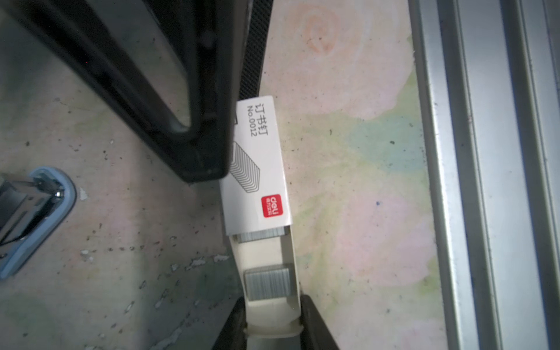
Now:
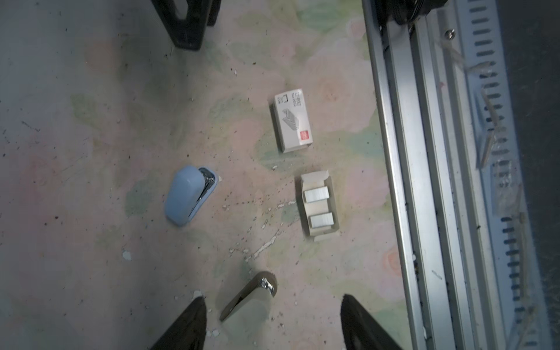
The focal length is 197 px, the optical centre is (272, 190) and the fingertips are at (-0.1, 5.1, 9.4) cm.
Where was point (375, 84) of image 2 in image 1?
[412, 22]
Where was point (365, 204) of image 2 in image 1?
[381, 277]
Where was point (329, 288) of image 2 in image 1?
out of view
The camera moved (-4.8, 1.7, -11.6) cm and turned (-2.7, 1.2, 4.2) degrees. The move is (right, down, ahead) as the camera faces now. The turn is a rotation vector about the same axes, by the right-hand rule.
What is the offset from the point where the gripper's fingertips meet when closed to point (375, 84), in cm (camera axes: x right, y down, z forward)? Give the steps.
Match in image 1: (412, 22)
Lens distortion: small
Without the rotation = (412, 22) rotated by (2.7, -1.2, -4.2) degrees = (399, -2)
Parallax in y = -2 - 84 = -86 px
Pixels from centre = -2 - 190 = -192 px
Depth = (focal length * move down - pixels from centre * move ahead) / parallax = (197 * 1.7 - (-192) * (-11.6)) / (-86) = (334.9 - 2227.2) / (-86) = -1892.3 / (-86) = 22.0 cm
Right of the camera ≈ 11.5 cm
Down from the camera ≈ -11.1 cm
Offset = (right, down, depth) - fingertips = (11.5, -11.1, 22.0) - (-0.1, 5.1, 9.4) = (11.6, -16.2, 12.6) cm
Would closing now pinch that exact spot? no
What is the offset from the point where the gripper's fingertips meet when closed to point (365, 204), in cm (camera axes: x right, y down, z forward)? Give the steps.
Match in image 1: (381, 277)
Lens distortion: small
Without the rotation = (381, 277) rotated by (2.7, -1.2, -4.2) degrees = (379, 257)
Parallax in y = 257 - 204 = 53 px
Pixels from centre = 257 - 190 = 67 px
Depth = (focal length * move down - pixels from centre * move ahead) / parallax = (197 * 1.7 - 67 * (-11.6)) / 53 = (334.9 - (-777.2)) / 53 = 1112.1 / 53 = 21.0 cm
Right of the camera = (x - centre x) * depth / focal length = (365 - 272) * 21.0 / 197 = 9.9 cm
Down from the camera = (y - centre y) * depth / focal length = (204 - 190) * 21.0 / 197 = 1.5 cm
Offset = (right, down, depth) - fingertips = (9.9, 1.5, 21.0) - (-0.1, 5.1, 9.4) = (10.0, -3.6, 11.6) cm
Would closing now pinch that exact spot? no
